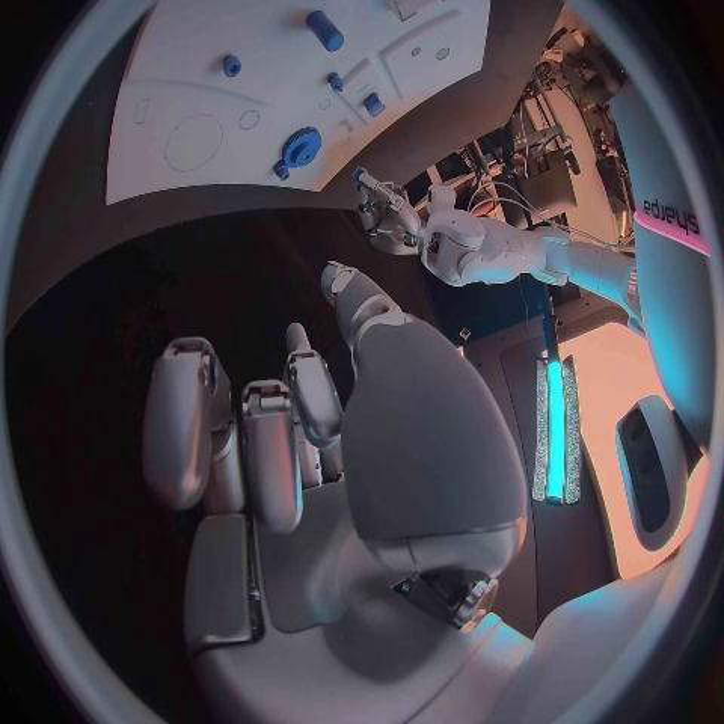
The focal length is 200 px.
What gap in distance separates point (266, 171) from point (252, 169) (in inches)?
1.03

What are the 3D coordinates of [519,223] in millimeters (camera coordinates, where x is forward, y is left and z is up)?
(1015, -1127, 770)

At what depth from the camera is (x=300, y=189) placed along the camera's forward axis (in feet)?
1.138

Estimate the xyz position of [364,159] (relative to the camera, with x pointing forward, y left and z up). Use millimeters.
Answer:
(359, -15, 356)

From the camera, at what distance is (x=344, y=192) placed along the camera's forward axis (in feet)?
1.539

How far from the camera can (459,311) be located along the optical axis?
2577 mm

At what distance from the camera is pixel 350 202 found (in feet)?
1.848

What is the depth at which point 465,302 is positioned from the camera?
252.6 cm

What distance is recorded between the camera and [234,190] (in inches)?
9.12

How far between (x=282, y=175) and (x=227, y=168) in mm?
86

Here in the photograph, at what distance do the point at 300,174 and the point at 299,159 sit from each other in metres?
0.079

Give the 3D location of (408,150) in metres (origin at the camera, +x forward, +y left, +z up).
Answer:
(0.400, -0.129, 0.434)

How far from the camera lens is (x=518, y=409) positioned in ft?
4.726

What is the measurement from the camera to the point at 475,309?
2.495 m

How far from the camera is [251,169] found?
212 mm
